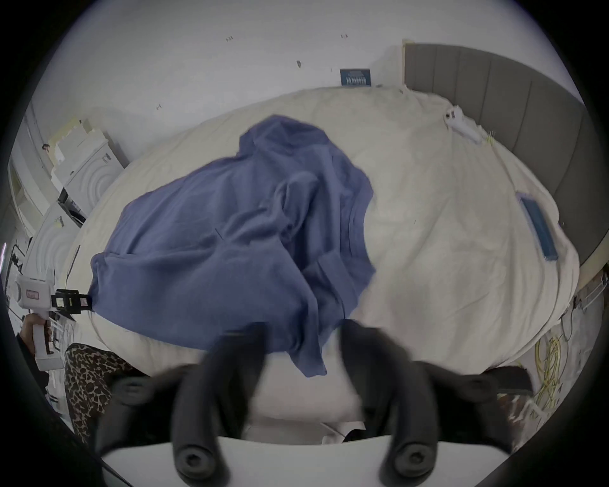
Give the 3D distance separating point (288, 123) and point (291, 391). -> The real-world distance between point (288, 123) and point (291, 391) is approximately 17.7 inches.
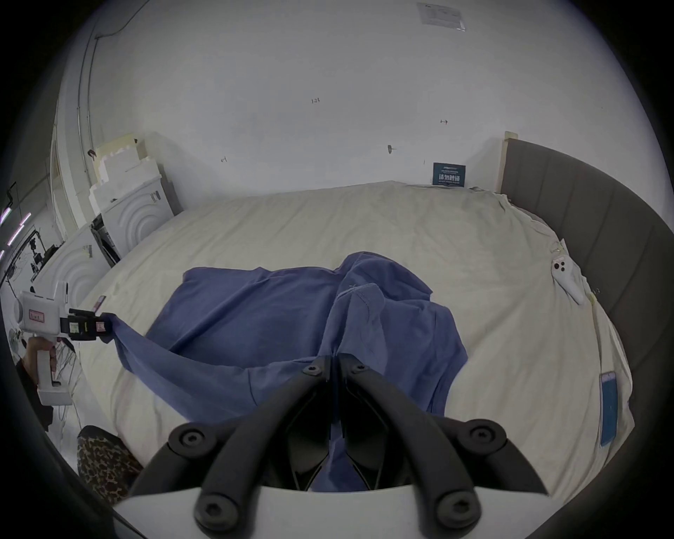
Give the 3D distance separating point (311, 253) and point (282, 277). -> The real-world distance between point (311, 253) and point (282, 277) is approximately 4.0 inches.
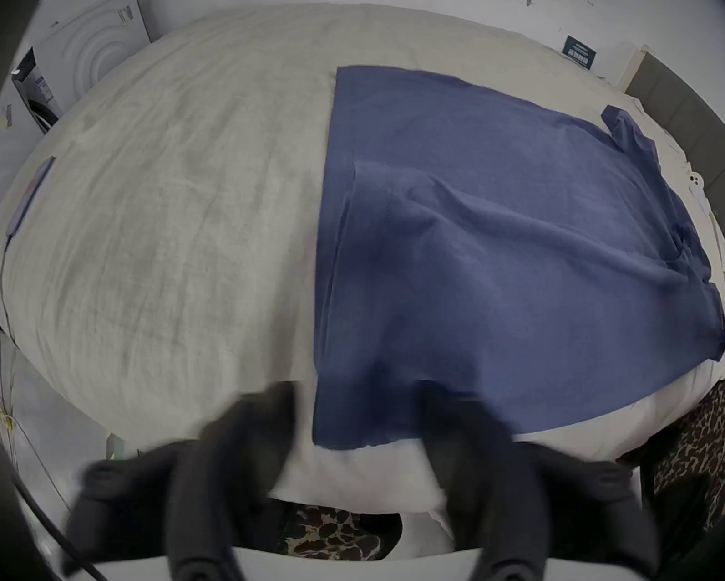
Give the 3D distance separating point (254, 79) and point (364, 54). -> The real-world distance between point (254, 79) and point (364, 54) is approximately 5.8 inches.
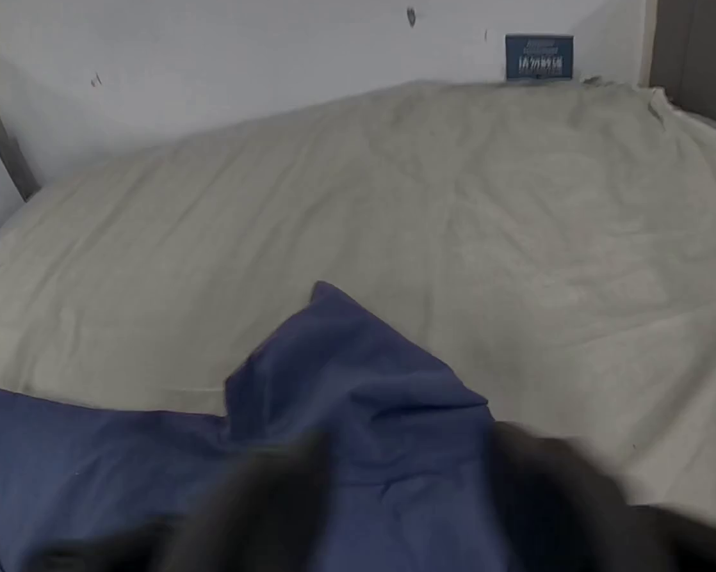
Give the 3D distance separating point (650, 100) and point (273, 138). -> The real-world distance between point (650, 100) and point (273, 138) is approximately 29.5 inches.
